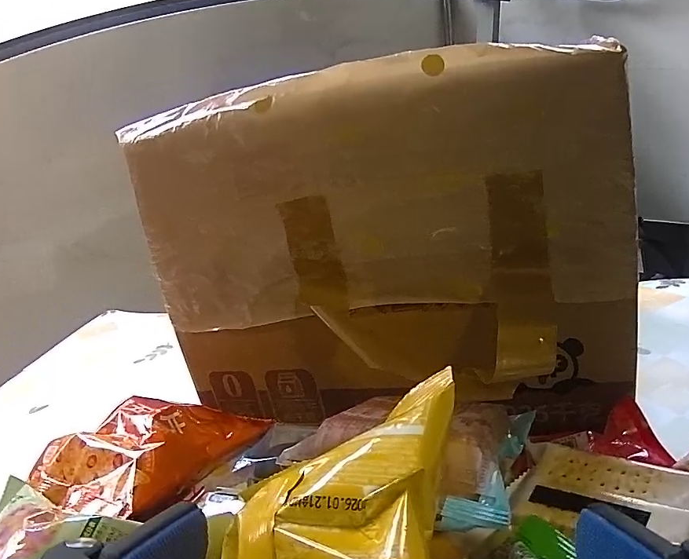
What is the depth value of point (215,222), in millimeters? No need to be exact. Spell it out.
three hundred forty millimetres

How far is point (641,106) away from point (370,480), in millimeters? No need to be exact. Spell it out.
one thousand three hundred three millimetres

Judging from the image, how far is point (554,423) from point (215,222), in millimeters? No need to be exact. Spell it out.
two hundred thirty-one millimetres

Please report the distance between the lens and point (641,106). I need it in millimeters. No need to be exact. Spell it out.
one thousand one hundred ninety-two millimetres

